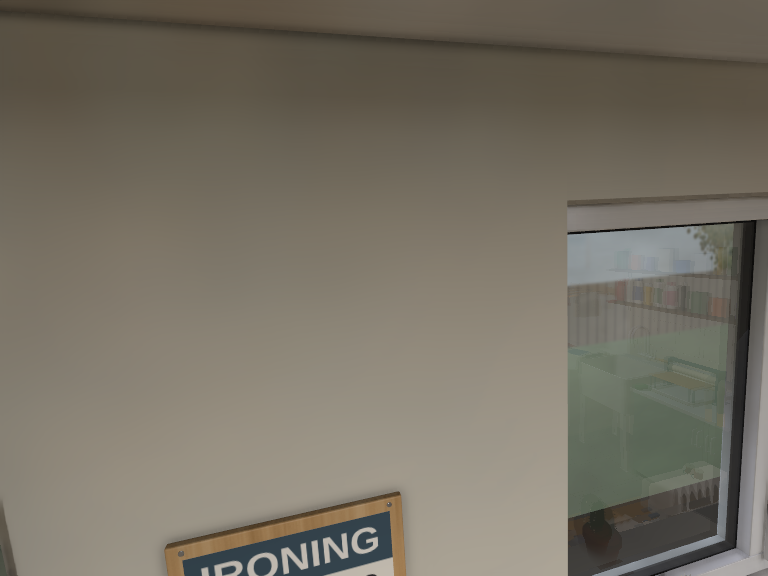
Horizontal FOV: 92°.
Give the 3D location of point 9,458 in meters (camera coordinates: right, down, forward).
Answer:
(-0.439, 0.200, 0.431)

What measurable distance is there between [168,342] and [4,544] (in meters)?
0.30

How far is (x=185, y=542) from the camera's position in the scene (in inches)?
19.02

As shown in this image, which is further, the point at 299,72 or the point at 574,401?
the point at 574,401

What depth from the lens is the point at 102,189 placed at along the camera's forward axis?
425 millimetres

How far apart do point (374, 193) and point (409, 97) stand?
138 mm

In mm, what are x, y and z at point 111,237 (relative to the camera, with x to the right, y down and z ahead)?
(-320, -59, 432)

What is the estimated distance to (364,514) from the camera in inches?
21.08

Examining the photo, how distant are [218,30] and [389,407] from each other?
53.2cm

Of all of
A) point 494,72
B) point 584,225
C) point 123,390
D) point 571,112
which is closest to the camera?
point 123,390

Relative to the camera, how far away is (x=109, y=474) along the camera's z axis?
0.46 m

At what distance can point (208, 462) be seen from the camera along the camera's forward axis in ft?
1.59

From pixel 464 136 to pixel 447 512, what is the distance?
0.57 metres

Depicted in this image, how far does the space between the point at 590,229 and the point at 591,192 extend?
5.11 inches

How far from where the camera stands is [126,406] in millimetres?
455

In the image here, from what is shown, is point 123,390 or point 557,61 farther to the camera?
point 557,61

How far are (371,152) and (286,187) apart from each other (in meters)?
0.12

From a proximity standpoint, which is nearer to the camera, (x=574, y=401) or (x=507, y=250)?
(x=507, y=250)

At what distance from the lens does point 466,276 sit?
1.796 ft

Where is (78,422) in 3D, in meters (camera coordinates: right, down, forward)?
(-0.369, 0.162, 0.445)

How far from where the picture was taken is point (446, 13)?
0.44 meters

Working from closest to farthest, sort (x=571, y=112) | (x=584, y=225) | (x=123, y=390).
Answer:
(x=123, y=390), (x=571, y=112), (x=584, y=225)

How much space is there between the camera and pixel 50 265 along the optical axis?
0.42m
